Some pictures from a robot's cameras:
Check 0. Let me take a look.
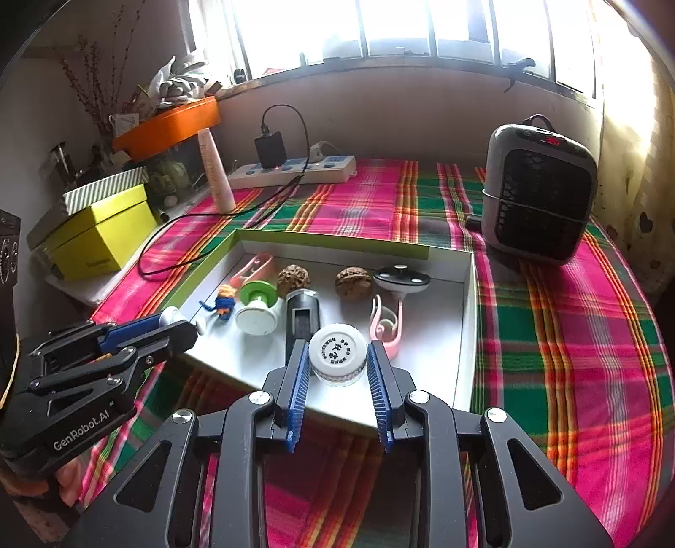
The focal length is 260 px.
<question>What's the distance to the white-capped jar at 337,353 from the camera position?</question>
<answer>about 11.1 cm</answer>
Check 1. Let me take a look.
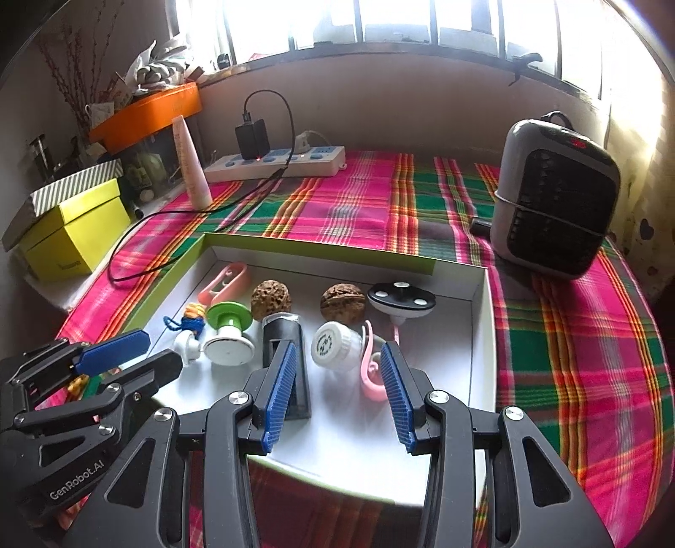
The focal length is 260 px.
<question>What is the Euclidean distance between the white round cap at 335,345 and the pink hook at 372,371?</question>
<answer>about 2.5 cm</answer>
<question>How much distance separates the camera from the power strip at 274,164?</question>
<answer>about 36.6 cm</answer>
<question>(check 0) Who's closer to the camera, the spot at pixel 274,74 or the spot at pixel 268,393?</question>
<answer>the spot at pixel 268,393</answer>
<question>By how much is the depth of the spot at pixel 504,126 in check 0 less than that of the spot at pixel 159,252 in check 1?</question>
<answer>10.9 cm</answer>
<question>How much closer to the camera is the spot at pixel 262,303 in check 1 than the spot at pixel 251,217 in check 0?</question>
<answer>19.5 cm</answer>
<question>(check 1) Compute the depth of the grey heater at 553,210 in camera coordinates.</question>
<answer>about 14.4 cm</answer>
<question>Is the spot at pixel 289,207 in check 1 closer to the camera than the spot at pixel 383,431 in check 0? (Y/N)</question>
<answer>N</answer>
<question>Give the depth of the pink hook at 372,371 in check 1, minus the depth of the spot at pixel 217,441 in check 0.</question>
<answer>7.3 cm</answer>
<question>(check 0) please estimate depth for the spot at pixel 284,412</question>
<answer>about 7.3 cm</answer>
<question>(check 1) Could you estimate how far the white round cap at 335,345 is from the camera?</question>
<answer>about 14.0 cm</answer>
